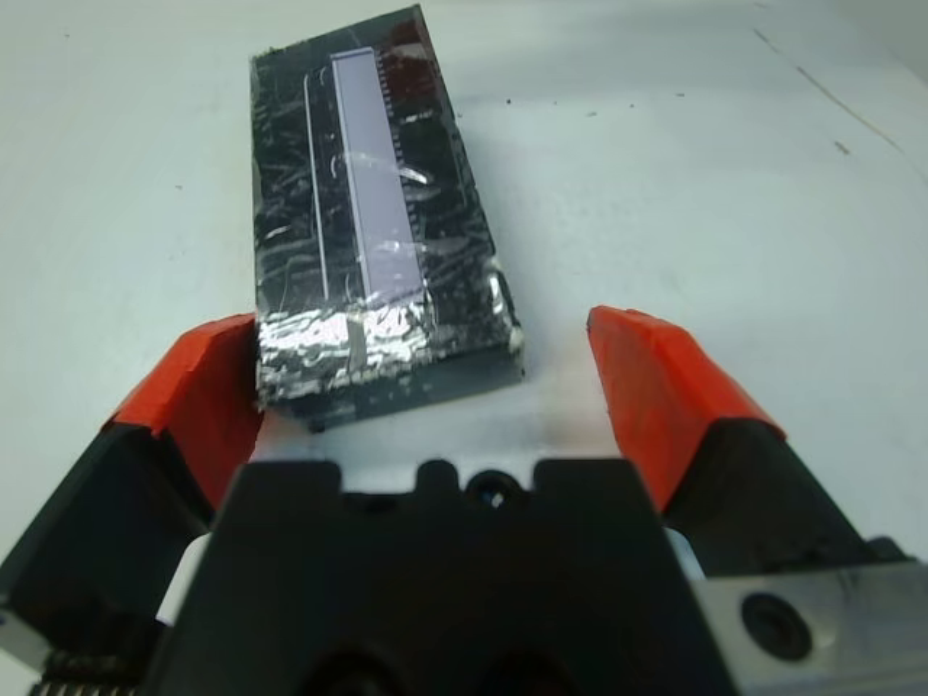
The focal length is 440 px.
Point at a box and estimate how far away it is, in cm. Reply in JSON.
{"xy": [387, 315], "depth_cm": 9.7}
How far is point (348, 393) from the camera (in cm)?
9.5
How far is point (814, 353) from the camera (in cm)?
11.1
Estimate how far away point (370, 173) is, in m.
0.116
